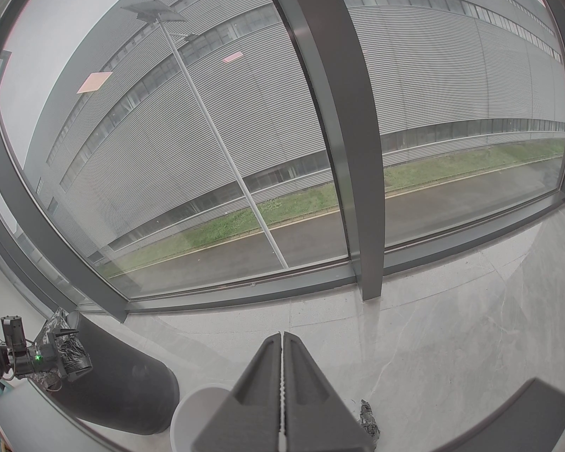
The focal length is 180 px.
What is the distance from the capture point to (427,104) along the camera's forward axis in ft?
1.158

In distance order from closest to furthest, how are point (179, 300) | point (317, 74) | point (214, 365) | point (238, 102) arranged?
point (317, 74) → point (238, 102) → point (214, 365) → point (179, 300)

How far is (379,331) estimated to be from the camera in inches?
17.88

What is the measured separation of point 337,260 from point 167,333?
2.788ft

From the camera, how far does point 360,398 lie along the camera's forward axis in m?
0.332

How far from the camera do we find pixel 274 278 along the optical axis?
707 millimetres

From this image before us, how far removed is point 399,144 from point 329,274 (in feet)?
1.548

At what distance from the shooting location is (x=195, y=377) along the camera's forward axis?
0.499 meters

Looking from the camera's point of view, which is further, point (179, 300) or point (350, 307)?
point (179, 300)

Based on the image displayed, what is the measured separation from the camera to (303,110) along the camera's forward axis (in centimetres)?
38.4

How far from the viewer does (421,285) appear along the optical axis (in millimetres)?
500

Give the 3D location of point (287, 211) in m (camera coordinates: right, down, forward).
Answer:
(0.015, -0.044, 0.548)

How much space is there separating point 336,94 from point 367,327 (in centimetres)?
58.8

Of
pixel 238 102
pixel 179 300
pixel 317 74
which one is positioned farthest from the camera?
pixel 179 300

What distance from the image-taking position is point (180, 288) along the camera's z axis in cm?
81.9

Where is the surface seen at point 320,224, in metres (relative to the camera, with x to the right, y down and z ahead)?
(0.122, -0.004, 0.574)

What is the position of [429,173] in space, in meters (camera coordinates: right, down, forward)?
(0.452, -0.167, 0.463)

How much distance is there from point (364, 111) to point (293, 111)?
200 millimetres

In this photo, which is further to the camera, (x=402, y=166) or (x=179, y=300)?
(x=179, y=300)

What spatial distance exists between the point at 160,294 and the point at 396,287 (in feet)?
3.684

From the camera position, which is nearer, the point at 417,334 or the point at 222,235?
the point at 417,334

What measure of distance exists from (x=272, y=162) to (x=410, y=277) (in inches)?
23.02

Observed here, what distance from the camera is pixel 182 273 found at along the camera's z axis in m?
0.747
